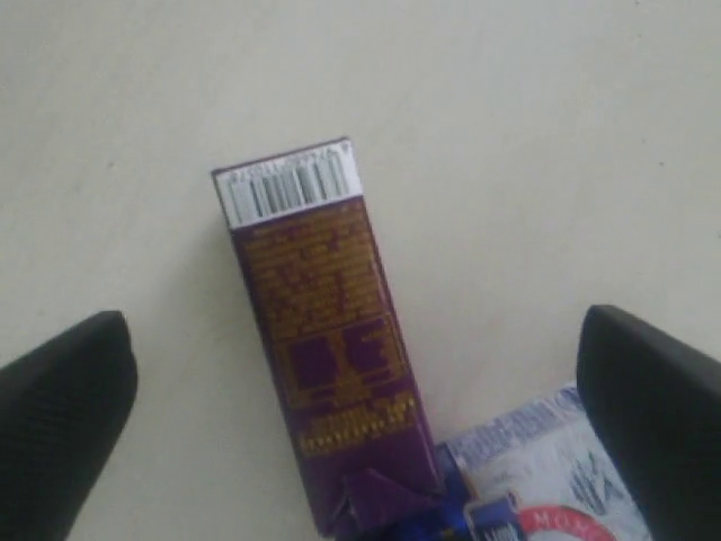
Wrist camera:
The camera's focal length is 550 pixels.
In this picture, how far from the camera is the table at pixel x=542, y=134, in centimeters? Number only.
17.1
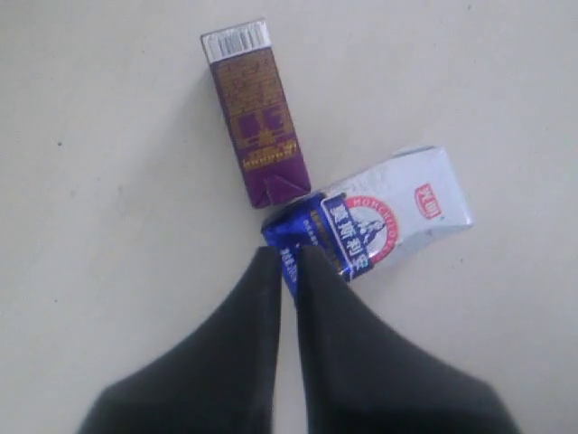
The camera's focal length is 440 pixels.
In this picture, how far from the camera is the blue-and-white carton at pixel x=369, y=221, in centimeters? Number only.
22.0
